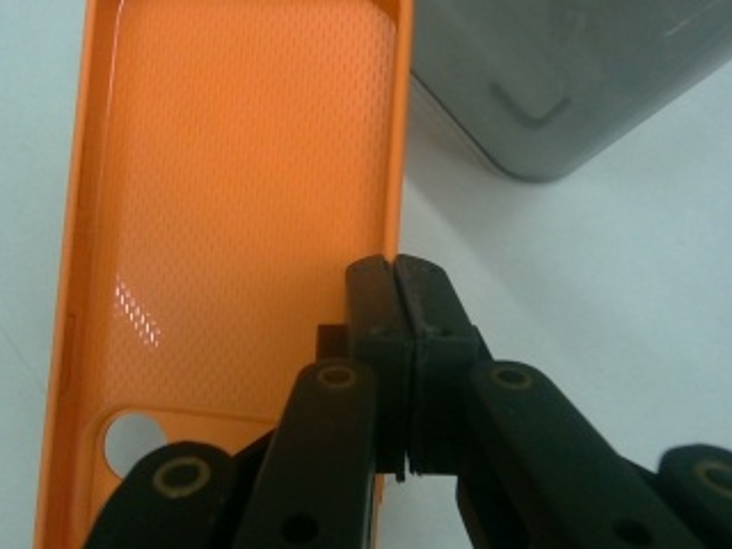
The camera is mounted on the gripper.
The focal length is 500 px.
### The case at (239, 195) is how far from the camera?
about 10.0 cm

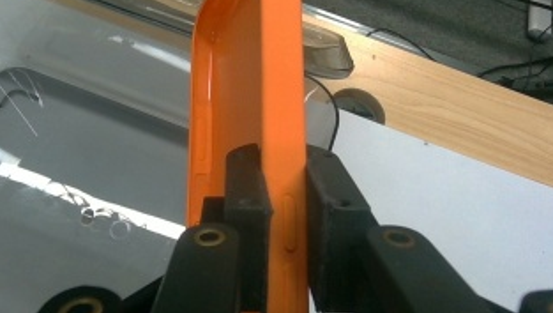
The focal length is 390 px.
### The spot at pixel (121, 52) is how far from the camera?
about 28.4 cm

